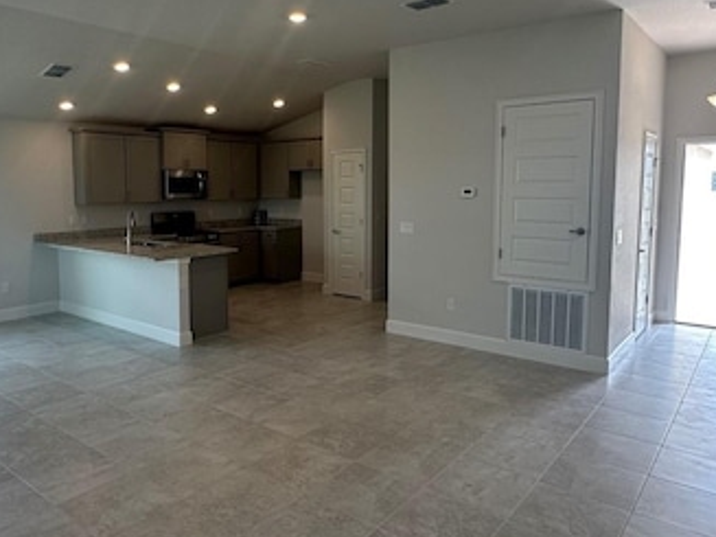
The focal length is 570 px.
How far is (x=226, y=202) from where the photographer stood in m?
9.55

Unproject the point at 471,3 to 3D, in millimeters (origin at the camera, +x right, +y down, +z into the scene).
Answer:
(826, -2006, 4277)

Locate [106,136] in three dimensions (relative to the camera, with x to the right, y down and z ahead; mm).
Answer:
(-3400, -1776, 7254)

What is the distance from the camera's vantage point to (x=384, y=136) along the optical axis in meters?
7.80

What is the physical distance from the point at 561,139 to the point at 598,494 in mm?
2917

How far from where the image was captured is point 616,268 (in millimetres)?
5025

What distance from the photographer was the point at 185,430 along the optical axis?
376cm

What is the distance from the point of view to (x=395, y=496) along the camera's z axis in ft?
10.0

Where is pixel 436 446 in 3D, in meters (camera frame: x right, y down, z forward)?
(0.45, 1.07, 3.63)

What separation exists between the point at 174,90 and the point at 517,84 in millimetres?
4096

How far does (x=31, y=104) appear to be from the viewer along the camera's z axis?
20.2ft

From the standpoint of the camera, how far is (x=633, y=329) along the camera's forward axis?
5925 millimetres

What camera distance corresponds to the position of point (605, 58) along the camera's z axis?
4.66 meters

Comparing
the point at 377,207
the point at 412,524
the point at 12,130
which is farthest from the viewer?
the point at 377,207

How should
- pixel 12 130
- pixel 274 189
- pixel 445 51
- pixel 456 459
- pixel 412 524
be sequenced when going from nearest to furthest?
pixel 412 524, pixel 456 459, pixel 445 51, pixel 12 130, pixel 274 189

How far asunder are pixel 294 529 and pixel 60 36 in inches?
178

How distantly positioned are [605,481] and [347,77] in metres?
5.64

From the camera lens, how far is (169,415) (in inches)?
157

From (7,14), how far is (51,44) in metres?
0.70

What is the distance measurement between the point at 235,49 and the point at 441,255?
292 centimetres

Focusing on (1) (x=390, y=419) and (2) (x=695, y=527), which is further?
(1) (x=390, y=419)

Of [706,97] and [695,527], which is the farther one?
[706,97]
